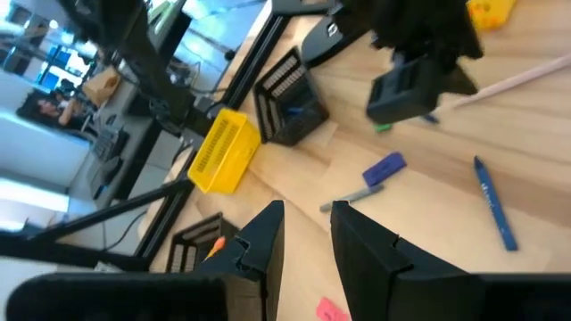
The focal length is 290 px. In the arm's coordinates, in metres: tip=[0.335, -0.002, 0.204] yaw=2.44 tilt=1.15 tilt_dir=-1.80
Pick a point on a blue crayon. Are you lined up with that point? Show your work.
Blue crayon: at (486, 185)
Spot straight below the gripper: (485, 290)
Gap right in the image ≈ 0.031 m
Gap up in the image ≈ 0.083 m
Image right, in the arm's axes = (cos(yaw), sin(yaw)) = (cos(2.44), sin(2.44)) = (-0.764, 0.645)
Image up, in the arm's axes = (-sin(yaw), cos(yaw)) = (-0.645, -0.764)
Move = gap right × image right + gap up × image up = 0.031 × (-0.764, 0.645) + 0.083 × (-0.645, -0.764) = (-0.077, -0.043) m
Goal = tip + move = (0.335, -0.002) + (-0.077, -0.043) = (0.258, -0.045) m
Length of the move = √((-0.077)² + (-0.043)²) = 0.088 m
Lined up (within 0.02 m)? 0.088 ≥ 0.02, so no
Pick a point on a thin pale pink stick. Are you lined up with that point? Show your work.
Thin pale pink stick: at (558, 63)
Spot straight below the gripper: (485, 290)
Gap right in the image ≈ 0.119 m
Gap up in the image ≈ 0.177 m
Image right, in the arm's axes = (cos(yaw), sin(yaw)) = (cos(2.44), sin(2.44)) = (-0.764, 0.645)
Image up, in the arm's axes = (-sin(yaw), cos(yaw)) = (-0.645, -0.764)
Move = gap right × image right + gap up × image up = 0.119 × (-0.764, 0.645) + 0.177 × (-0.645, -0.764) = (-0.205, -0.058) m
Goal = tip + move = (0.335, -0.002) + (-0.205, -0.058) = (0.130, -0.060) m
Length of the move = √((-0.205)² + (-0.058)²) = 0.213 m
Lined up (within 0.02 m)? 0.213 ≥ 0.02, so no
